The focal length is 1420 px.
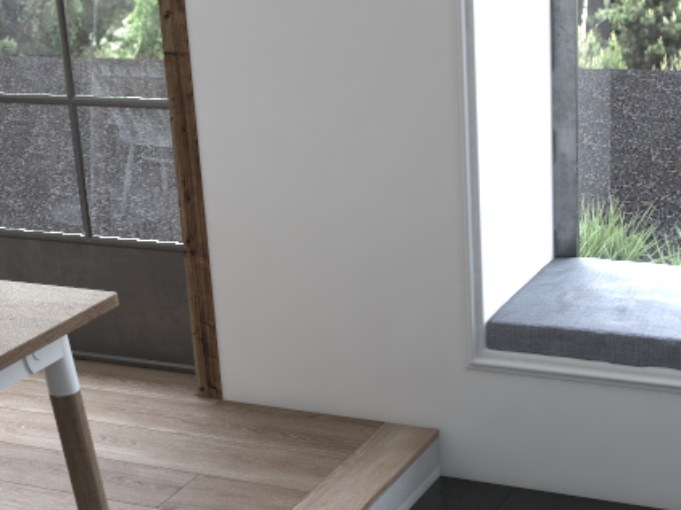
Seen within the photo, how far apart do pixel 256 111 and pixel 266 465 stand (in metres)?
0.94

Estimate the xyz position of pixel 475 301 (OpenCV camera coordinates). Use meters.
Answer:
(0.35, 0.12, 3.70)

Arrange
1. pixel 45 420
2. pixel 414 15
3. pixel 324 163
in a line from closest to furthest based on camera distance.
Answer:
pixel 414 15
pixel 324 163
pixel 45 420

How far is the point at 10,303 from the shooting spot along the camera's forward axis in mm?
2726

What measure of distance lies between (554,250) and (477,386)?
0.62 m

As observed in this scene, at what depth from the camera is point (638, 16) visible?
3890 millimetres

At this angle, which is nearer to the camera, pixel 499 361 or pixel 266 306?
pixel 499 361

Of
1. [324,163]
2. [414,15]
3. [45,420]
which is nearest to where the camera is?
[414,15]

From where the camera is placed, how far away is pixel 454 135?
3583mm

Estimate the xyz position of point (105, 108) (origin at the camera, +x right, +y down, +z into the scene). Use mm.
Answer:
(-692, -430, 4223)

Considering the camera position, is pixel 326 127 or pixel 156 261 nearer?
pixel 326 127

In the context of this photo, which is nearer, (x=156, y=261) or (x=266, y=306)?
(x=266, y=306)

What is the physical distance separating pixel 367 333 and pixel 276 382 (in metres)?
0.35

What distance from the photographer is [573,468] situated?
3.70m

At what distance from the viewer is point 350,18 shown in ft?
11.9

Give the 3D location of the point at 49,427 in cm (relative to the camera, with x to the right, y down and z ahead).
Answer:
(-83, 49, 405)

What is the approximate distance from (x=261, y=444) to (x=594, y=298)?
3.21 ft

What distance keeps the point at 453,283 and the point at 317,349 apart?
475 millimetres

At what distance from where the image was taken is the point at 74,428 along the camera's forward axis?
2.76 metres

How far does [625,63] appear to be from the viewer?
3.95m

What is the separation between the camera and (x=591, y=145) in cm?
406

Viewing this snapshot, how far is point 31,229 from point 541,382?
68.8 inches

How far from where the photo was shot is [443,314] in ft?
12.3
